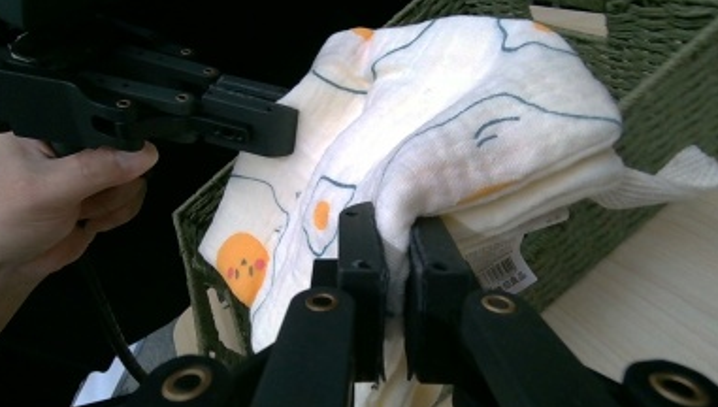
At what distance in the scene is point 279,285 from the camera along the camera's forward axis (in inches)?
6.51

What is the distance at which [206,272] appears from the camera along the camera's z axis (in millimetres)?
362

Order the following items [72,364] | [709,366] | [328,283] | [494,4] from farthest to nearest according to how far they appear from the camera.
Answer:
1. [72,364]
2. [494,4]
3. [709,366]
4. [328,283]

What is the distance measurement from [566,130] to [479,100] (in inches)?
0.84

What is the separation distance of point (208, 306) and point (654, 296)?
0.317 metres

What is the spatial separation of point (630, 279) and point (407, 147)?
25.8 centimetres

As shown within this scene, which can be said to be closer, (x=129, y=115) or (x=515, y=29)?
(x=515, y=29)

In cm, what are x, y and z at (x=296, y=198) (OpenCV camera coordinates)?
(-2.8, -0.2, 18.0)

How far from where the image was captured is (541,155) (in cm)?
9.5

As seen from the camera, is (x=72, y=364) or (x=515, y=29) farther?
(x=72, y=364)

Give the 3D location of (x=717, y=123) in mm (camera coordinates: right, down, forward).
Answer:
(231, -52, 272)

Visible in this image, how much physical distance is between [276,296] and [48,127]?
11.6 centimetres

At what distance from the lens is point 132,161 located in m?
0.178

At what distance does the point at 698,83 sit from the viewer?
0.241m

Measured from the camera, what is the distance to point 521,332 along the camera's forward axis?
0.062 metres

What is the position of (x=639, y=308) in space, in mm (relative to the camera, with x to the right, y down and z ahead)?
(183, 68, 272)

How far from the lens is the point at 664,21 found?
0.269m

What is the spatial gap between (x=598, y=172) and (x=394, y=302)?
0.059 meters

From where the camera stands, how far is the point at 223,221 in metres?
0.208

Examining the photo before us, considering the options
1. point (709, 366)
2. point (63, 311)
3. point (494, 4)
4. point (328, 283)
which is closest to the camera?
point (328, 283)

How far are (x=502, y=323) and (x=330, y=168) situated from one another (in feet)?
0.334

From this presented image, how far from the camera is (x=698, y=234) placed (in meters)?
0.280
